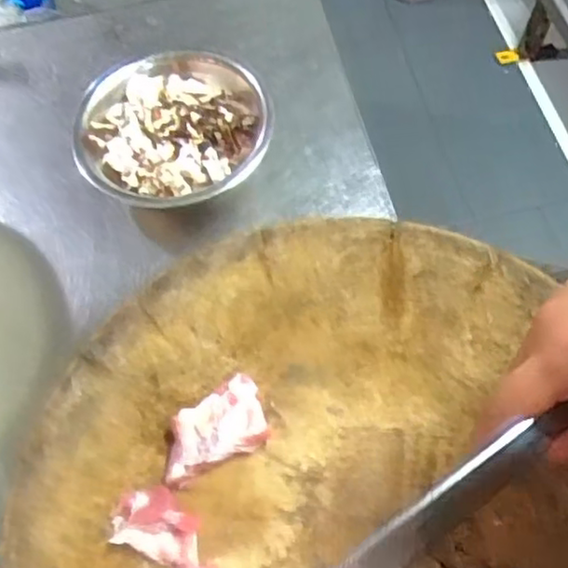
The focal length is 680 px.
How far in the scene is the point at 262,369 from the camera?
0.451 meters

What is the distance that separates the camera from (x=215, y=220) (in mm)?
594

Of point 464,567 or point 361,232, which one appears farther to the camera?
point 361,232

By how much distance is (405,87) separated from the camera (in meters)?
1.745

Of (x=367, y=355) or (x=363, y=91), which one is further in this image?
(x=363, y=91)

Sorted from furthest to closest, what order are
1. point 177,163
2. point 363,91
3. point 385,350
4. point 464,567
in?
point 363,91 > point 177,163 > point 385,350 > point 464,567

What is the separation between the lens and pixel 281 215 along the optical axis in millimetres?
599

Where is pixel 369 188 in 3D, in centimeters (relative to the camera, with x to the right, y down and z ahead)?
(7.5, -8.4, 59.5)

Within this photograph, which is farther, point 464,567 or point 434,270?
point 434,270

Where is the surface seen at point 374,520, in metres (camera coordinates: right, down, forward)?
(0.054, 0.140, 0.405)

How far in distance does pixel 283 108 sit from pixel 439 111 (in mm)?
1197

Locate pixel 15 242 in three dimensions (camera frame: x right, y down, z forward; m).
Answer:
(-0.242, -0.037, 0.613)

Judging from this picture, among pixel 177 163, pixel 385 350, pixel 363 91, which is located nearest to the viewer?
pixel 385 350

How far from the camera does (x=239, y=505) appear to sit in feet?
1.362

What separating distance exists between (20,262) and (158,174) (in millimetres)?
163

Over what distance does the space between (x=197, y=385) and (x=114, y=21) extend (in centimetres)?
45.2

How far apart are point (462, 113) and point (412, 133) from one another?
138 millimetres

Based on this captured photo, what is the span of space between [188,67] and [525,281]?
14.38 inches

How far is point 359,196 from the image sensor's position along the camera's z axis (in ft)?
1.943

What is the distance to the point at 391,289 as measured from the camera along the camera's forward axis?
1.521ft

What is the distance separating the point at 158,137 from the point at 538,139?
4.287 ft

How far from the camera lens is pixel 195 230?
23.34 inches

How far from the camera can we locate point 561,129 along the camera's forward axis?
4.990 ft
